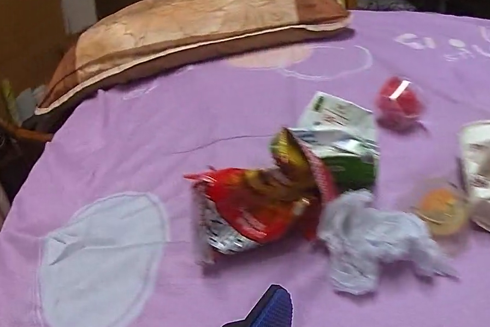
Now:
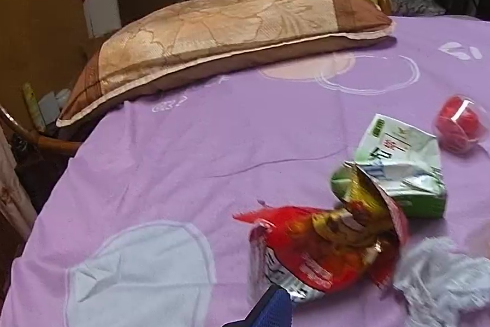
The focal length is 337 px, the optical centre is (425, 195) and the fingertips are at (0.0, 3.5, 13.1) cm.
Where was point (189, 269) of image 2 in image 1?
[147, 231]
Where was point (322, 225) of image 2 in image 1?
[254, 177]
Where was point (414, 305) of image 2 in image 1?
[335, 254]
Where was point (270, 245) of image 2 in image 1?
[210, 197]
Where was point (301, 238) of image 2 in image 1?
[236, 190]
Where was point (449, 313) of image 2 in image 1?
[368, 262]
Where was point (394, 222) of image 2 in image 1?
[316, 176]
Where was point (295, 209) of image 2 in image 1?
[236, 169]
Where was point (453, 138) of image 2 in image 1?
[392, 115]
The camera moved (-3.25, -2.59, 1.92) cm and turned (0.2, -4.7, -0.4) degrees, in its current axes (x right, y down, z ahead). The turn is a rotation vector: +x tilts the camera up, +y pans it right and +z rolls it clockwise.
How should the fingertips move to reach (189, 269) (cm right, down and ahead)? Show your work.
Same point in image 1: (147, 231)
Lens distortion: too large to triangulate
Estimated depth ~ 19.7 cm
Right of the camera ~ -17.1 cm
Down from the camera ~ 5.4 cm
Offset = (right, down, depth) - fingertips = (-17.1, 5.4, 19.7) - (0.0, 3.5, 13.1) = (-17.1, 1.9, 6.6) cm
Between the fingers? no
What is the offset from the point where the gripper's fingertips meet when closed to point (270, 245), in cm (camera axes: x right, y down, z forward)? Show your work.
Same point in image 1: (210, 197)
Lens distortion: too large to triangulate
Estimated depth ~ 16.6 cm
Right of the camera ~ -8.3 cm
Down from the camera ~ 2.7 cm
Offset = (right, down, depth) - fingertips = (-8.3, 2.7, 16.6) - (0.0, 3.5, 13.1) = (-8.3, -0.8, 3.5) cm
Between the fingers? no
